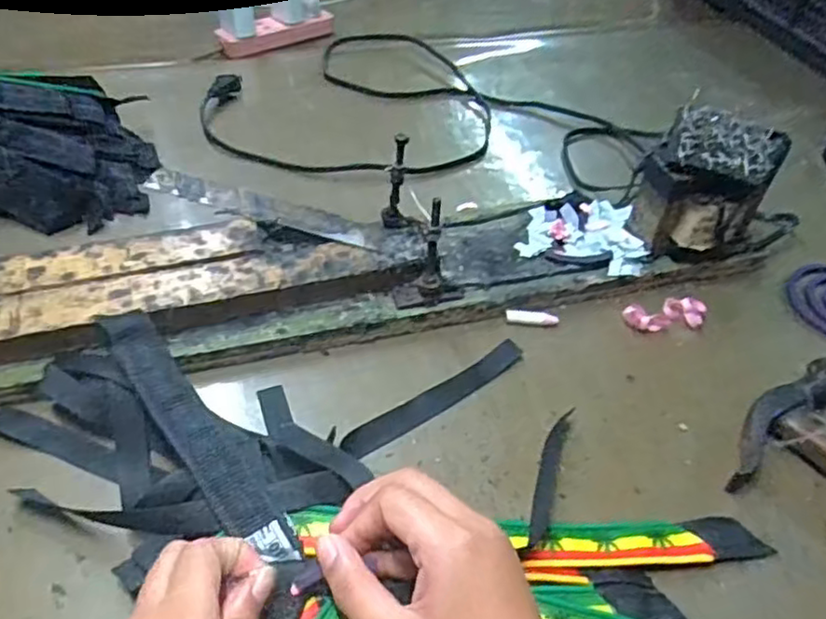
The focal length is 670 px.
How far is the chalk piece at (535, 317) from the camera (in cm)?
49.6
